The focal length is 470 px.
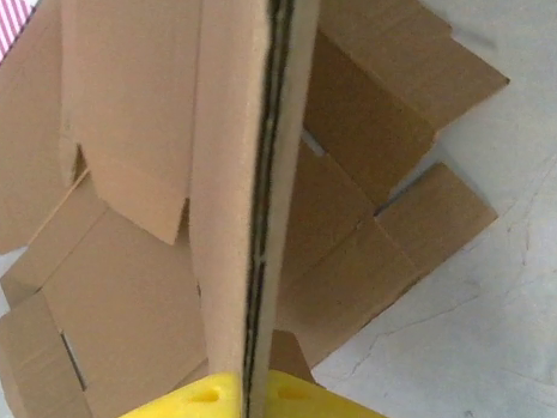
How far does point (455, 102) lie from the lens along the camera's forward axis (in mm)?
262

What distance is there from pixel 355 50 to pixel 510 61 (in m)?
0.085

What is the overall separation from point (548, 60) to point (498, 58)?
24 millimetres

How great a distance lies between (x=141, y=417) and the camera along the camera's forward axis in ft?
0.226

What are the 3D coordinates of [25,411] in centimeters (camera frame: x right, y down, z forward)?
(-22.1, 17.7, 38.9)

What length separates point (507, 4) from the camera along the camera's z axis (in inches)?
10.71

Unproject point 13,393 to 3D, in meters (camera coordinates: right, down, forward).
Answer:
(-0.239, 0.167, 0.402)

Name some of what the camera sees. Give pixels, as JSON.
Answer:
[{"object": "box", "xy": [226, 110]}]

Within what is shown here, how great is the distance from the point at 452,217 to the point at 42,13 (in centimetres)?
45.1

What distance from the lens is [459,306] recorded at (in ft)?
0.857

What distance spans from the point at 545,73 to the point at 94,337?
0.368 meters

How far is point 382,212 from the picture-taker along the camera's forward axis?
28.4cm

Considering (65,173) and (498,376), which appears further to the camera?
(65,173)

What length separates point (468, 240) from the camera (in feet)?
0.860

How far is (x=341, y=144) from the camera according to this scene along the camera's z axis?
298 millimetres

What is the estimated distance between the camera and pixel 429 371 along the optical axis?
0.865 feet

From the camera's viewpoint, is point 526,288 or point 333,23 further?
point 333,23

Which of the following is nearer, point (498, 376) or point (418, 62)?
point (498, 376)
